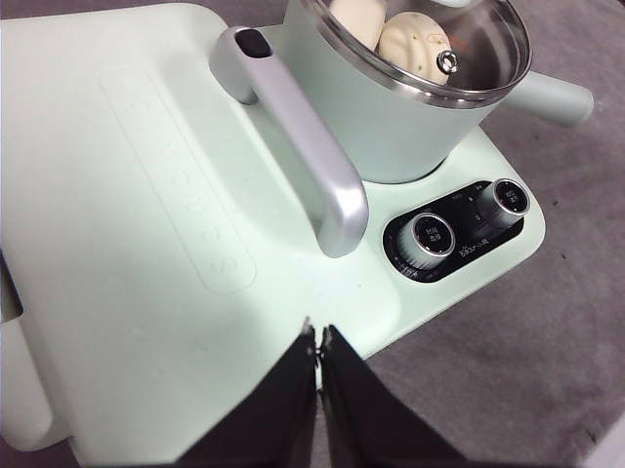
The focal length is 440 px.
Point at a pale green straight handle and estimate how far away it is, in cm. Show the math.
Pixel: (554, 99)
Edge pixels: (543, 117), (557, 79)
Apparent size = sqrt((557 - 543)^2 + (117 - 79)^2) = 40 px
Actual size: about 2.9 cm
Depth = focal length * actual size / apparent size = 440 * 2.9 / 40 = 31.9 cm
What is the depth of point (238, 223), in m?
0.228
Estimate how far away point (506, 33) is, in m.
0.315
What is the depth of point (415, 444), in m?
0.079
